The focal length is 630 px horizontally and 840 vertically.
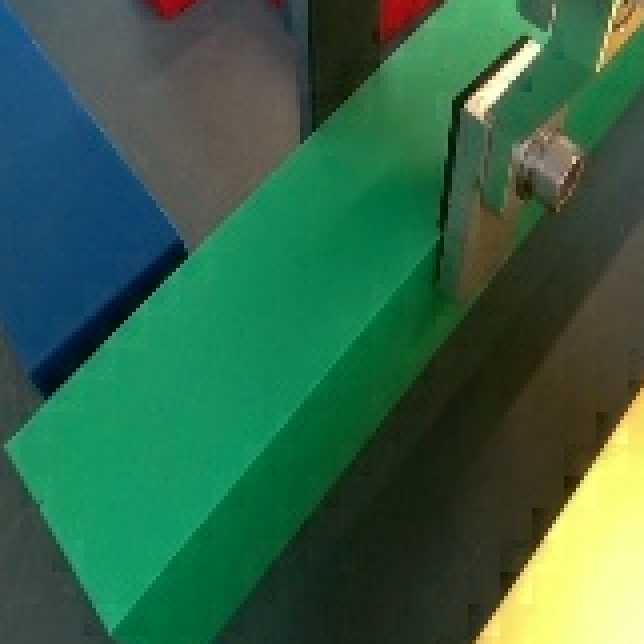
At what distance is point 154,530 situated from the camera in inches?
4.20

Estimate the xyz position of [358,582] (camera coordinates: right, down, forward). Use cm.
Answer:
(0.8, 4.3, 13.8)

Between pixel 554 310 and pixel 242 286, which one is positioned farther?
pixel 554 310

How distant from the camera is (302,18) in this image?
0.13m

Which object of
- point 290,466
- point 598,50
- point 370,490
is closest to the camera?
point 598,50

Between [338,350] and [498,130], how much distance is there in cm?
4.1

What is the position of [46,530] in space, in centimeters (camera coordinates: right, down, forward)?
(-6.5, 3.7, 15.1)

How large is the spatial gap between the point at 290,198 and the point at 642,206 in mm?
105

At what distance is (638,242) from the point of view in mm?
167

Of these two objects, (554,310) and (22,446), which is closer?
(22,446)

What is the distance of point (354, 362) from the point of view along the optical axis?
12.2cm

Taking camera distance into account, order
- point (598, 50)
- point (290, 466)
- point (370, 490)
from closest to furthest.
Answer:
point (598, 50) < point (290, 466) < point (370, 490)

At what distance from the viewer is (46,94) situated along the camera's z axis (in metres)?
0.16

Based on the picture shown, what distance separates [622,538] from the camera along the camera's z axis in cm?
8.3

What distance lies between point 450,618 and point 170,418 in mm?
67

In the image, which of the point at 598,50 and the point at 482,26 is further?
the point at 482,26

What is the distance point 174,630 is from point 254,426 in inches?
1.29

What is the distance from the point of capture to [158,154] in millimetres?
200

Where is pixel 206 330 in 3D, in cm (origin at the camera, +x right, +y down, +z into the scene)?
(-2.2, 0.1, 12.2)

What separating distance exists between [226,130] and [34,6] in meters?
0.10

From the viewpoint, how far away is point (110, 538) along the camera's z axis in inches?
4.20

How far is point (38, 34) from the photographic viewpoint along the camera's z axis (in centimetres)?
23.2

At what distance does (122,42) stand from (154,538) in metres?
0.16
